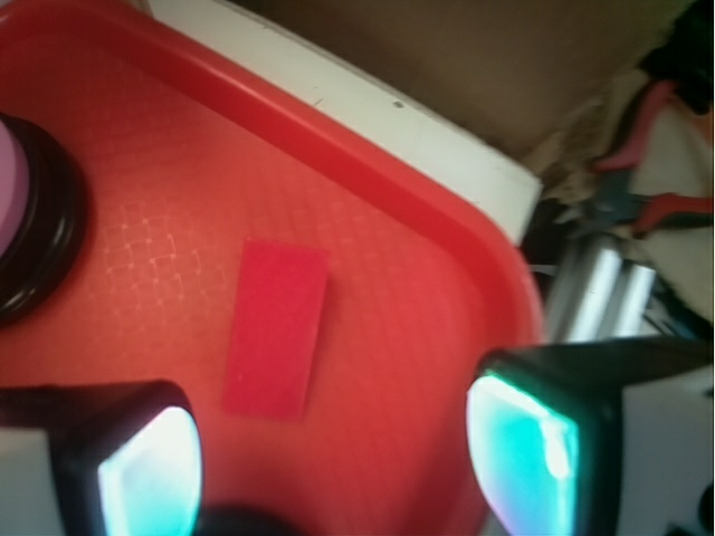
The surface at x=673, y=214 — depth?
5.7 inches or so.

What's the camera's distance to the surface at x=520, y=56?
Estimated at 5.5 inches.

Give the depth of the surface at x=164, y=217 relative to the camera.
The surface at x=164, y=217 sits about 5.5 inches away.

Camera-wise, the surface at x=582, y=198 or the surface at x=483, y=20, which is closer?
The surface at x=483, y=20, by the look of it.

